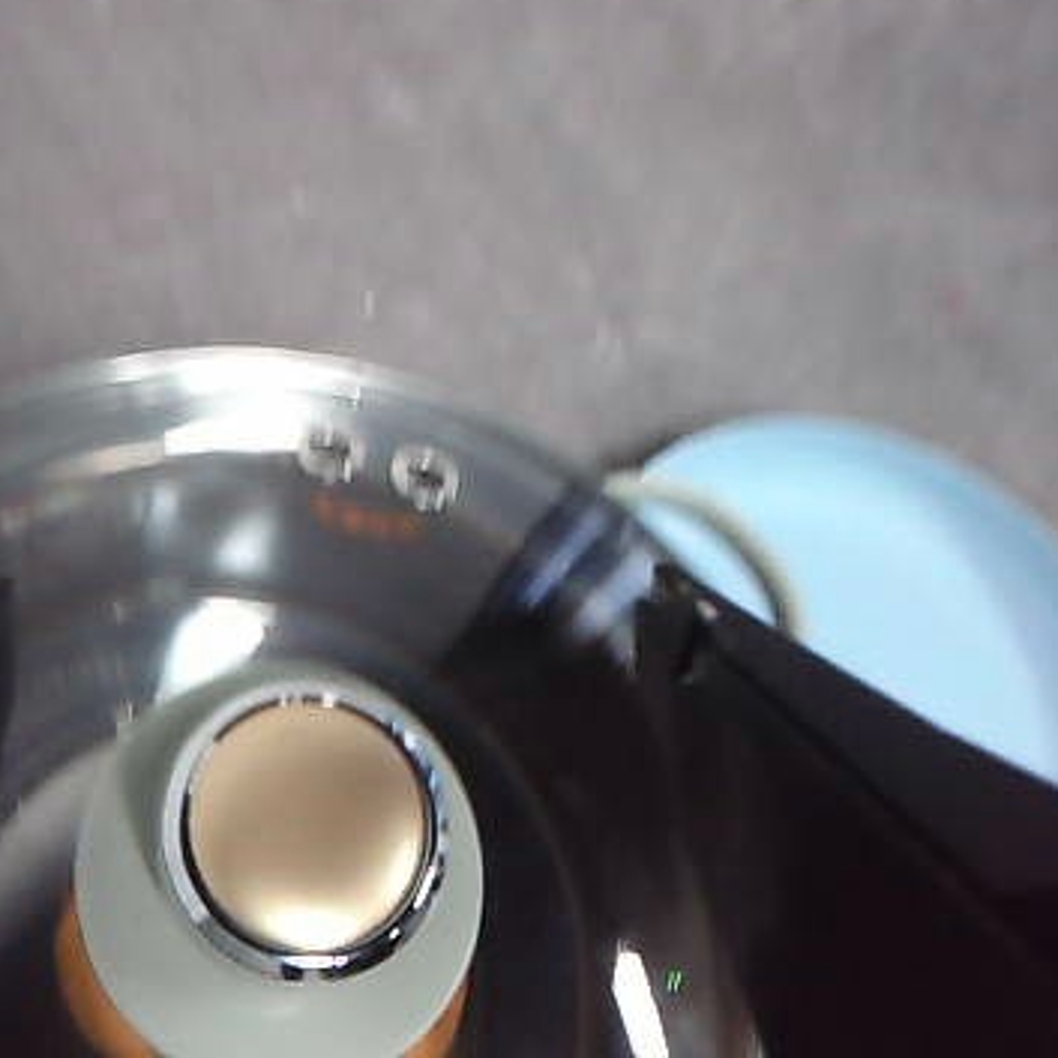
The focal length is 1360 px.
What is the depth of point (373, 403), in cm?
32.0
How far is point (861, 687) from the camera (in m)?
0.103
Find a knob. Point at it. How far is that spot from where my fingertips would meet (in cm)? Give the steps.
Where the fingertips would meet: at (330, 615), depth ≈ 13.3 cm
Knob: at (310, 828), depth ≈ 21.1 cm
Forward = object depth - fingertip depth = 21.1 - 13.3 = 7.8 cm
Right of the fingertips ≈ -0.3 cm
Down from the fingertips ≈ 4.9 cm
Straight-line distance = √(forward² + right² + down²) = √(7.8² + (-0.3)² + 4.9²) = 9.2 cm
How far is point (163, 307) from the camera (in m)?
0.493
